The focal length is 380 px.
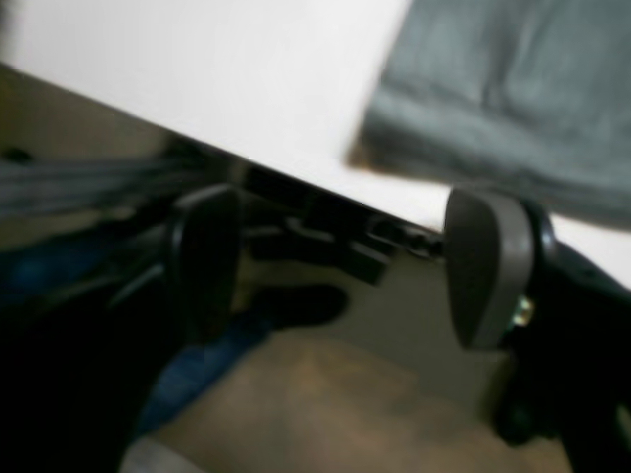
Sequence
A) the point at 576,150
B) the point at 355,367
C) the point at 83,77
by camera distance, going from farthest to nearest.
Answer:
the point at 355,367 → the point at 83,77 → the point at 576,150

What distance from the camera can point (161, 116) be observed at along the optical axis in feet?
0.53

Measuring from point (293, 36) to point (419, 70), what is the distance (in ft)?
0.15

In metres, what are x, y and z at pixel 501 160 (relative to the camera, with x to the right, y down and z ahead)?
(0.060, -0.025, 0.120)

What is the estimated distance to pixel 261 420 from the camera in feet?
3.52

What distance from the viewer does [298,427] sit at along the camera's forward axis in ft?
3.42

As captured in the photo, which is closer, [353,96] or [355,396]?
[353,96]

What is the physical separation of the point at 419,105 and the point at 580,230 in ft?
0.22

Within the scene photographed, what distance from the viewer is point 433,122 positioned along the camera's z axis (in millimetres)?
125

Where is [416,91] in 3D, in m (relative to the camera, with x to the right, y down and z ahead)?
(0.034, -0.048, 0.125)

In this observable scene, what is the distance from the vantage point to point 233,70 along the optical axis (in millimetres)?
147

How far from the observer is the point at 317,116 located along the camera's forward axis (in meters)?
0.14

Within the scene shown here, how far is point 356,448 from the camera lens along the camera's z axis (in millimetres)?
1004

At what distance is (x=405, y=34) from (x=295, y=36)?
0.129ft

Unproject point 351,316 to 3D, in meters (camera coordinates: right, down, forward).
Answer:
(0.092, 0.198, 0.945)

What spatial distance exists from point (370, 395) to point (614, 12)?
98.4 cm

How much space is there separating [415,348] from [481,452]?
30.1cm

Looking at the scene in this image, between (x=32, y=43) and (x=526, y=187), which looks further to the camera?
(x=32, y=43)

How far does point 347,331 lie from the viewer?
95.5 centimetres

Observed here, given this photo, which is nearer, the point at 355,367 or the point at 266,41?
the point at 266,41

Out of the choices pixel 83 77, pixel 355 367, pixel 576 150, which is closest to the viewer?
pixel 576 150

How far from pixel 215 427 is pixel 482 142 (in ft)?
3.96

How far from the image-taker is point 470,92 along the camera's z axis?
0.391 feet
